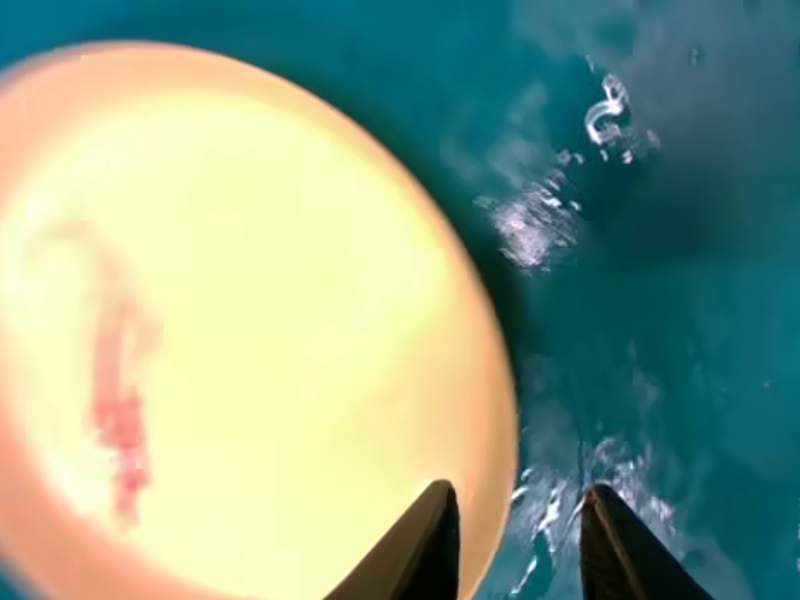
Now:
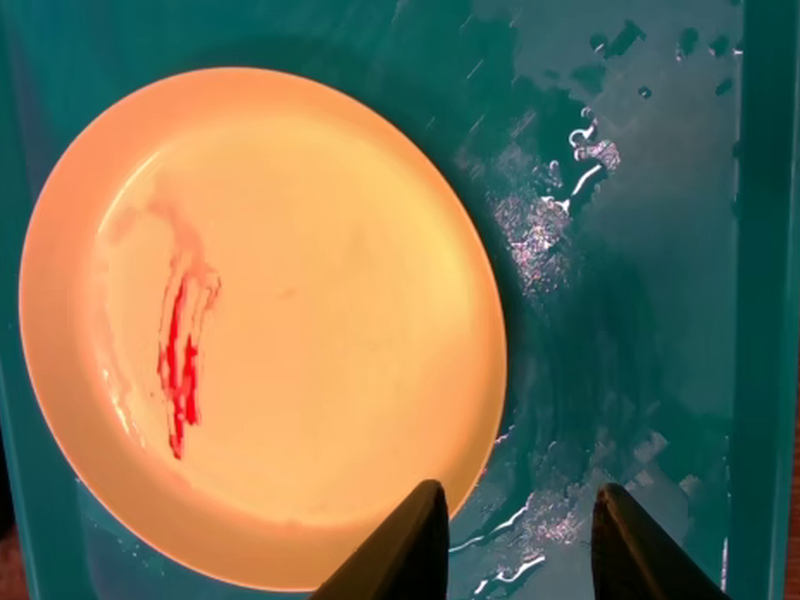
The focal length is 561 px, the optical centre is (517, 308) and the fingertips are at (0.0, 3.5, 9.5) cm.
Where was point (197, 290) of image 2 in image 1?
[131, 330]
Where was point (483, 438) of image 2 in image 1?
[495, 499]
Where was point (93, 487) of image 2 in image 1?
[30, 565]
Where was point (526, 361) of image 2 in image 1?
[541, 413]
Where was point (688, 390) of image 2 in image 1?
[754, 448]
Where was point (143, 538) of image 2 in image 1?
out of view
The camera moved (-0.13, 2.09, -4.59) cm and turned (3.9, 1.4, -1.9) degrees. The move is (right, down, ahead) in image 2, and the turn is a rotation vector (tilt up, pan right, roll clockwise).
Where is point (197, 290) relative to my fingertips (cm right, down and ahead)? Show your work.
Same point in image 1: (131, 330)
Lens distortion: small
Without the rotation = (131, 330) rotated by (-3.9, -1.4, 1.9) degrees = (108, 356)
Parallax in x = 108 - 197 = -89 px
Pixels from centre = 108 - 517 = -409 px
Depth = (focal length * move right - pixels from centre * move ahead) / parallax = (561 * (-0.13) - (-409) * (-4.59)) / (-89) = (-72.93 - 1877.31) / (-89) = -1950.24 / (-89) = 21.9 cm
Right of the camera = (x - centre x) * depth / focal length = (197 - 517) * 21.9 / 561 = -12.5 cm
Down from the camera = (y - centre y) * depth / focal length = (290 - 308) * 21.9 / 561 = -0.7 cm
From the fingertips = (right, down, depth) - fingertips = (-12.5, -0.7, 21.9) - (0.0, 3.5, 9.5) = (-12.5, -4.2, 12.4) cm
Between the fingers? no
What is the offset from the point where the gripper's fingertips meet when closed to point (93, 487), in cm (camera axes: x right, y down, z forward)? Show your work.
Same point in image 1: (30, 565)
Lens distortion: small
Without the rotation = (30, 565) rotated by (-3.9, -1.4, 1.9) degrees = (-21, 602)
Parallax in y = 602 - 487 = 115 px
Pixels from centre = 602 - 308 = 294 px
Depth = (focal length * move down - pixels from centre * move ahead) / parallax = (561 * 2.09 - 294 * (-4.59)) / 115 = (1172.49 - (-1349.46)) / 115 = 2521.95 / 115 = 21.9 cm
Right of the camera: about -16.8 cm
Down from the camera: about 7.1 cm
From the fingertips = (right, down, depth) - fingertips = (-16.8, 7.1, 21.9) - (0.0, 3.5, 9.5) = (-16.8, 3.6, 12.4) cm
Between the fingers? no
